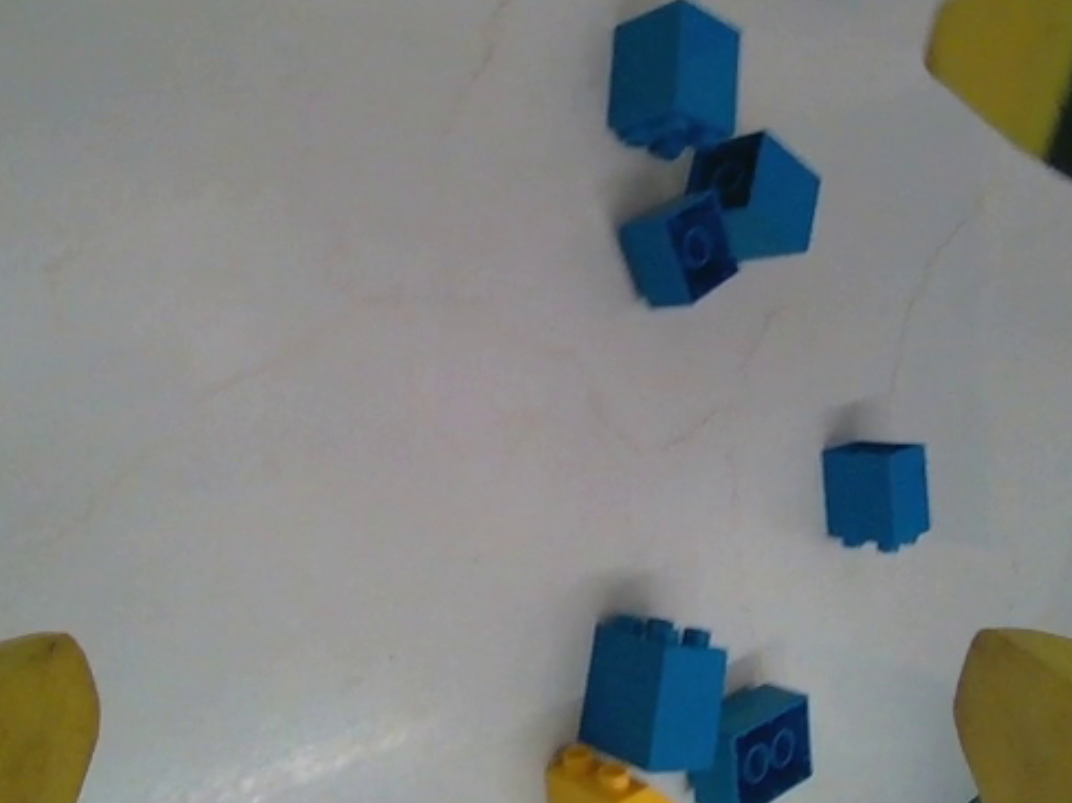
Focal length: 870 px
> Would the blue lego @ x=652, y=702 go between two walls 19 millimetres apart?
nope
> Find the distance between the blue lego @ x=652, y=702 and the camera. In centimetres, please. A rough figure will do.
About 26 centimetres.
